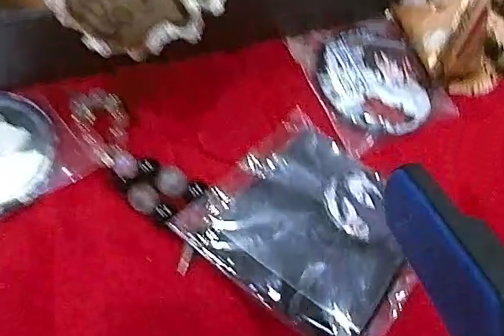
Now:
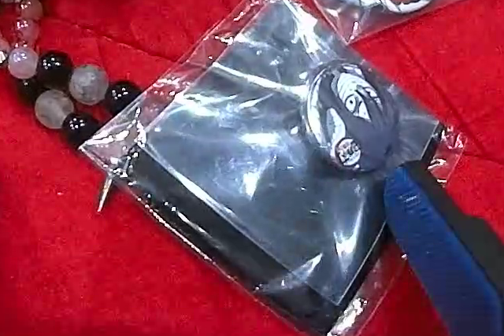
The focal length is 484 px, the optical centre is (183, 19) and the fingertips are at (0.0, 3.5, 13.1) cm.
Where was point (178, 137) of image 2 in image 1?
[237, 216]
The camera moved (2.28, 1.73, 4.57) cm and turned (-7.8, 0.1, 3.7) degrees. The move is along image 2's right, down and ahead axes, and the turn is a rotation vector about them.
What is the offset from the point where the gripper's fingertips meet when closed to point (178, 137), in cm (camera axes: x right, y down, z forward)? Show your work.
In image 1: (237, 216)
Lens distortion: too large to triangulate
Depth ≈ 11.1 cm
Right of the camera = (x − centre x) × depth ÷ focal length = (178 − 183) × 11.1 ÷ 484 = -0.1 cm
Down from the camera = (y − centre y) × depth ÷ focal length = (137 − 19) × 11.1 ÷ 484 = 2.7 cm
Offset = (right, down, depth) − fingertips = (-0.1, 2.7, 11.1) − (0.0, 3.5, 13.1) = (-0.1, -0.8, -2.0) cm
If I closed now, would that point be between the fingertips? maybe
